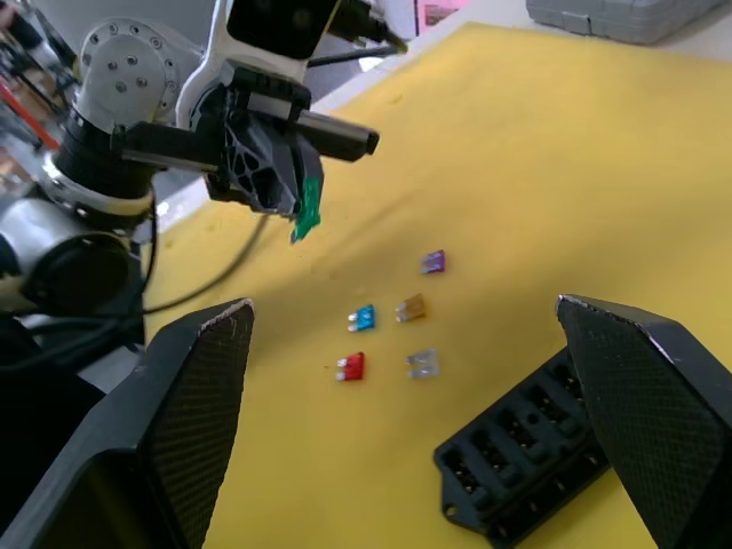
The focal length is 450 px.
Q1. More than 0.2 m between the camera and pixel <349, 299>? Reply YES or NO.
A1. YES

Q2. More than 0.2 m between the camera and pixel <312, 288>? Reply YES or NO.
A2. YES

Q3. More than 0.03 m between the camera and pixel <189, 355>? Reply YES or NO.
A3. YES

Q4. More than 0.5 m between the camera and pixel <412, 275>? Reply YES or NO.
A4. NO

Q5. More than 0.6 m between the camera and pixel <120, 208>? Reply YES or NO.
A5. NO

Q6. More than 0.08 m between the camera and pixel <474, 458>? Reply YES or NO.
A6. YES

